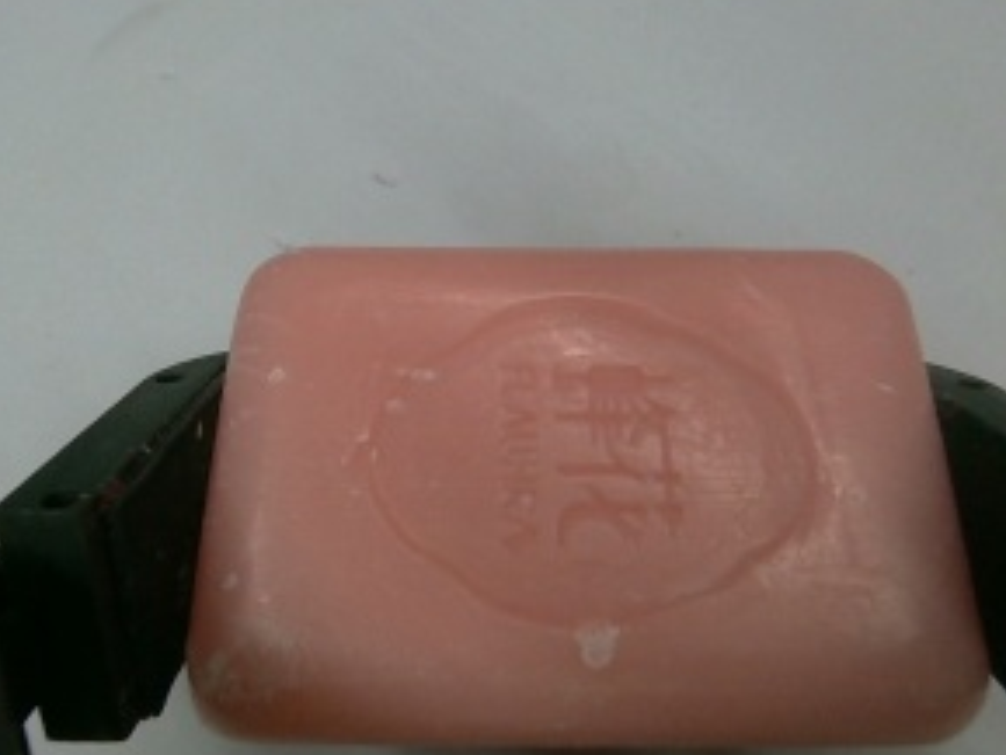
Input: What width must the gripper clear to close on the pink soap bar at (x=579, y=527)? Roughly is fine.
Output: 5 centimeters
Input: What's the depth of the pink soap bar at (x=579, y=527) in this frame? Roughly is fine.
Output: 7 centimeters
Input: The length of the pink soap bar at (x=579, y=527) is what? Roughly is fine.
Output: 7 centimeters
